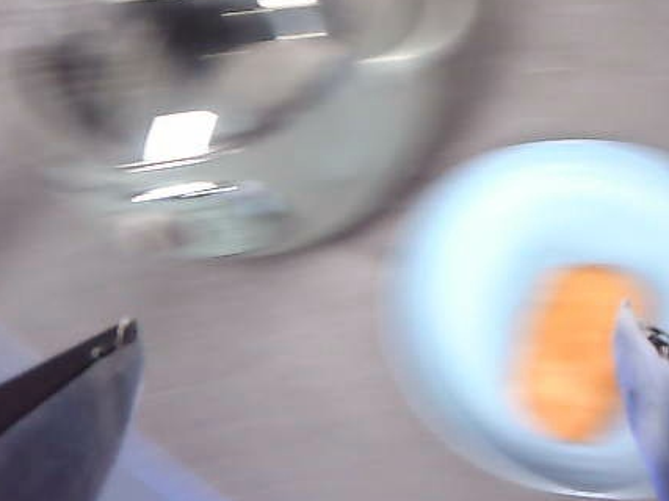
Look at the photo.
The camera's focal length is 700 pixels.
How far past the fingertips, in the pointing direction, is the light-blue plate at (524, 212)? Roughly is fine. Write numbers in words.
twenty-eight centimetres
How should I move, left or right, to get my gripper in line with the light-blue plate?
right
